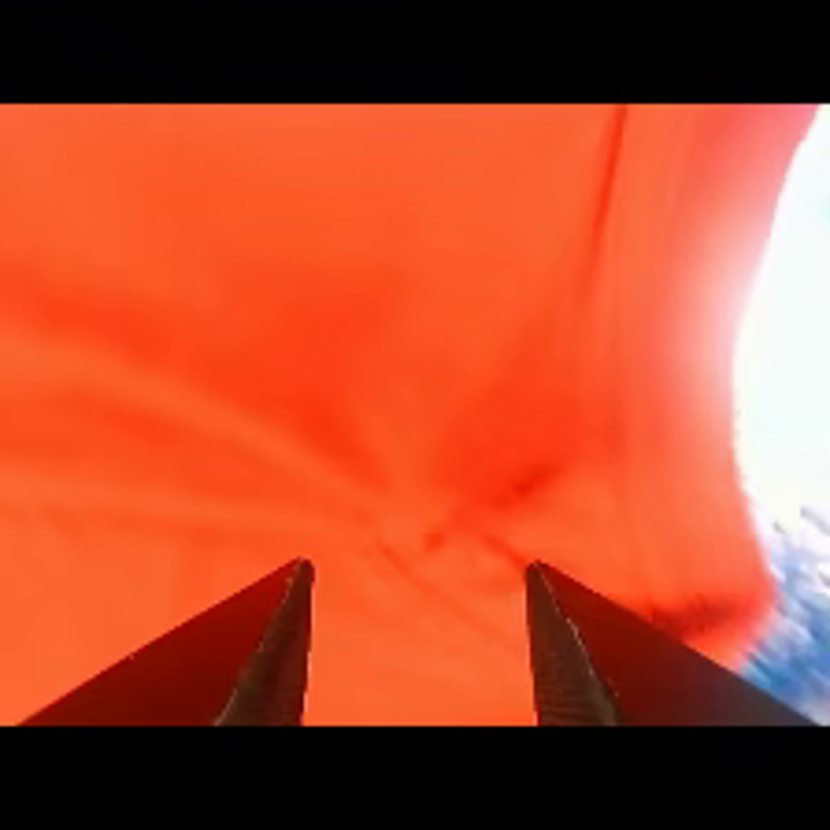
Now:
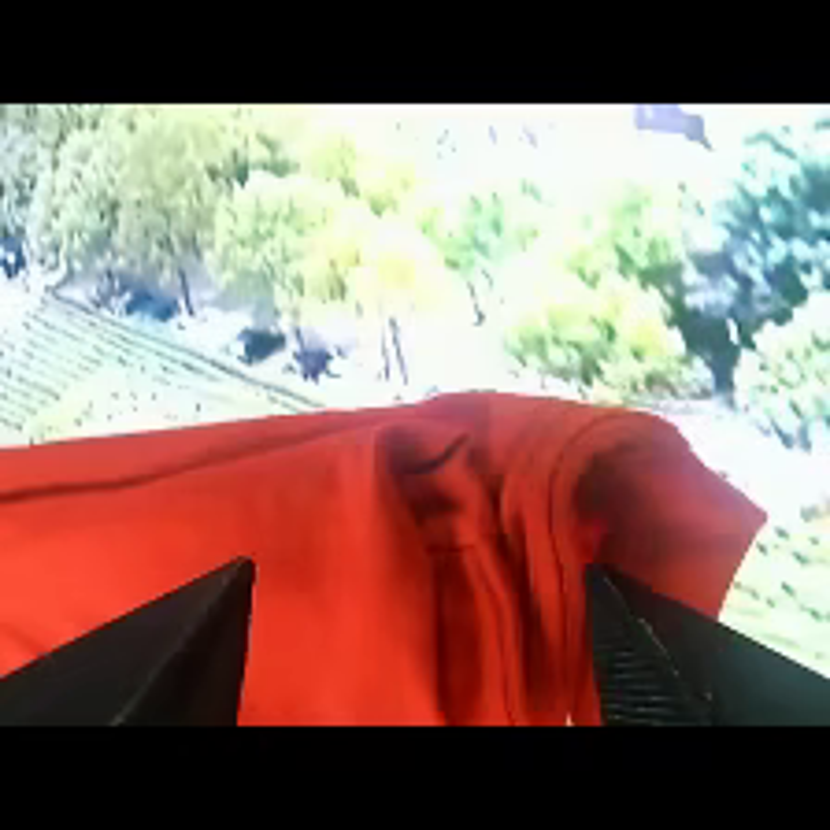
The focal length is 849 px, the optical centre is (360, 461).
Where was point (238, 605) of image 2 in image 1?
on the gripper
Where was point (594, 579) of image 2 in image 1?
on the gripper
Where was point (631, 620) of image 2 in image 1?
on the gripper
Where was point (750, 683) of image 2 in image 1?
on the gripper
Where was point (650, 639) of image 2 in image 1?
on the gripper
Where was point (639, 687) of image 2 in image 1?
on the gripper
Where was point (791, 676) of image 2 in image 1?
on the gripper
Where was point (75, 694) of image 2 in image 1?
on the gripper
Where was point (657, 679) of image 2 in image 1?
on the gripper
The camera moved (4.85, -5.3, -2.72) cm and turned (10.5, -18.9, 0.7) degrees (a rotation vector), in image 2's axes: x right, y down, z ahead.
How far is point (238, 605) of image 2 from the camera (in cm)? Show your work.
In image 1: it moves with the camera, so can't triangulate
Depth by eye ≈ 15.6 cm
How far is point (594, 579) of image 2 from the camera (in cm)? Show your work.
In image 1: it moves with the camera, so can't triangulate
Depth by eye ≈ 16.1 cm
